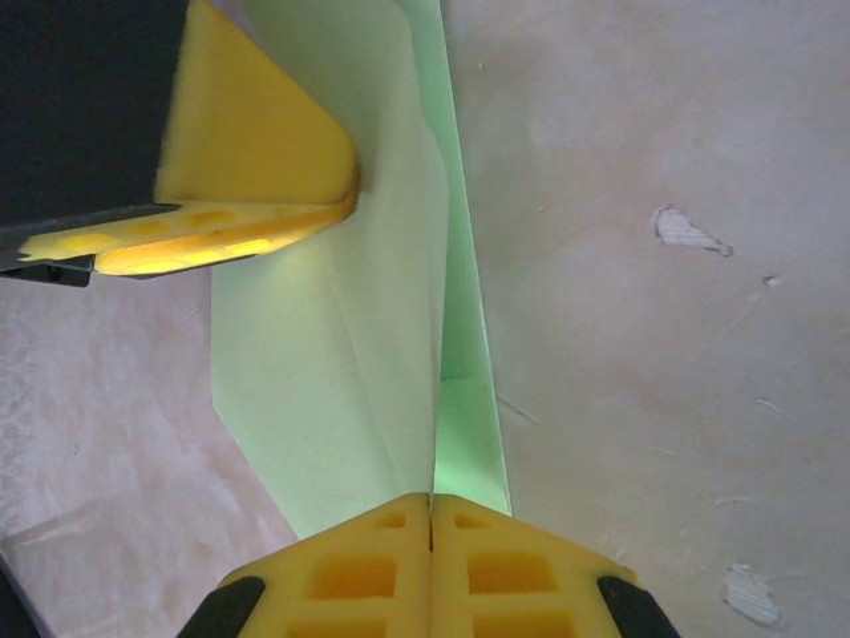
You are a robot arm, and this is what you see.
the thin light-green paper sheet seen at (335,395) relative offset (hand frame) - left: 2 cm / up: 0 cm / forward: 4 cm
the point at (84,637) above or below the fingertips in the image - below
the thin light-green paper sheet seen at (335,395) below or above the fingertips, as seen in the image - above
